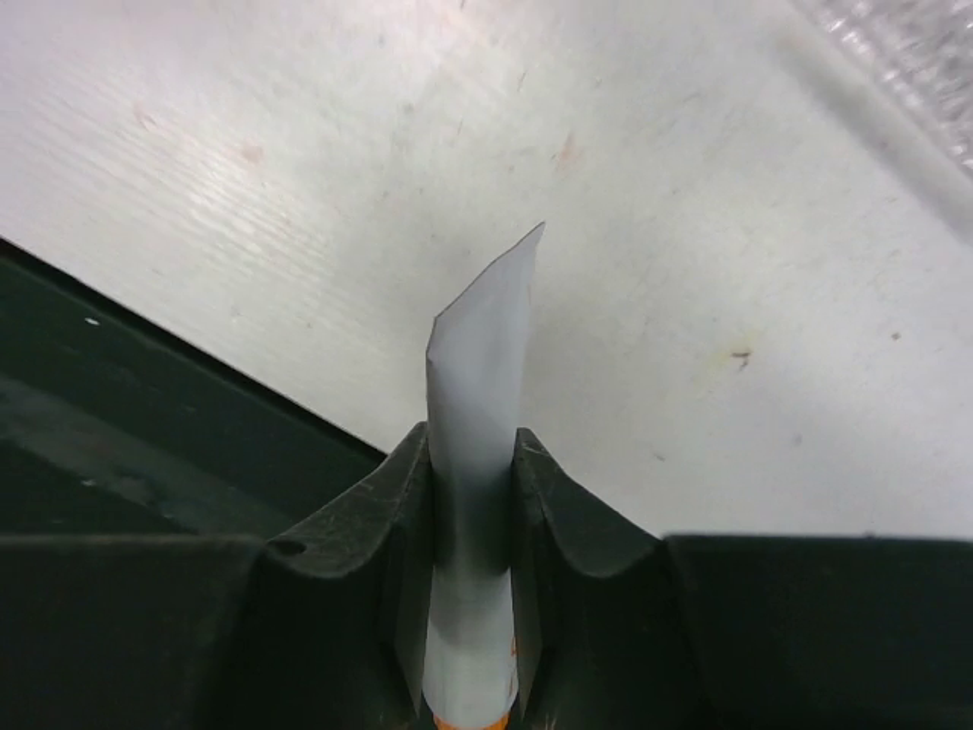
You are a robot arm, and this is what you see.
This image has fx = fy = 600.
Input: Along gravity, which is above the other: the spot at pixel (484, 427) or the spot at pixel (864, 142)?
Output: the spot at pixel (484, 427)
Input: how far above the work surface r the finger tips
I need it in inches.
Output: 2.8 inches
